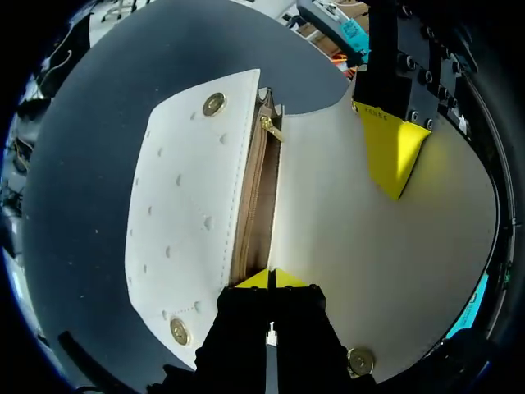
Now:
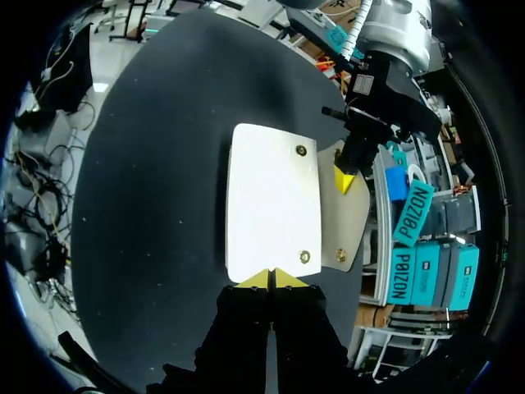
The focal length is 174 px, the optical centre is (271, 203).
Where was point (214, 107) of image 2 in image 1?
[161, 85]
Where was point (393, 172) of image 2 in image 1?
hidden
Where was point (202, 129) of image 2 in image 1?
[138, 113]
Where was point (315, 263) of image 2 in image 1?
hidden
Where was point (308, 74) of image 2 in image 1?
[307, 56]
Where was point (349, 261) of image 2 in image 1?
hidden
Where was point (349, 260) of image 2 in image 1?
hidden
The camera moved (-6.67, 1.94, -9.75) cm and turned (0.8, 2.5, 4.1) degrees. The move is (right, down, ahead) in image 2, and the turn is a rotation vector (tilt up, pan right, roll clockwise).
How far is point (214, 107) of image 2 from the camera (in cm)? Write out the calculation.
Same point in image 1: (161, 85)
Lens distortion: too large to triangulate
Depth by eye ≈ 24.8 cm
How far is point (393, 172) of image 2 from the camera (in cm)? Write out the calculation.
Same point in image 1: hidden, so can't triangulate
Depth by eye ≈ 79.3 cm
